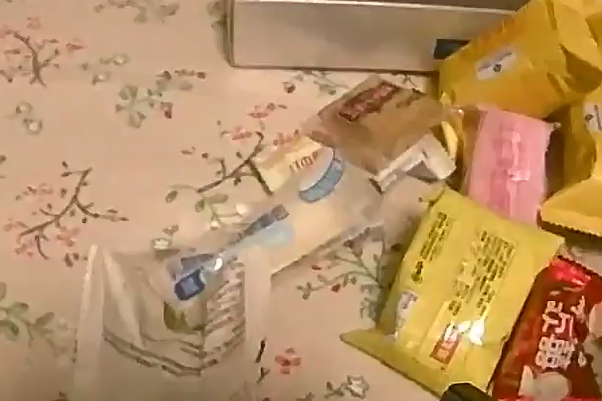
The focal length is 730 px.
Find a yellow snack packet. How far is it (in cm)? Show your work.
Pixel: (467, 267)
Edge pixels: (405, 376), (497, 214)
Span in pixels = √((497 − 405)² + (376 − 214)²) = 186 px
True span ≈ 7.3 cm
Distance = focal length × true span ÷ span in pixels = 730 × 7.3 ÷ 186 = 28.7 cm
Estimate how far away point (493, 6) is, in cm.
41.7
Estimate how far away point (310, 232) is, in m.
0.295
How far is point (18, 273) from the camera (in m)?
0.311
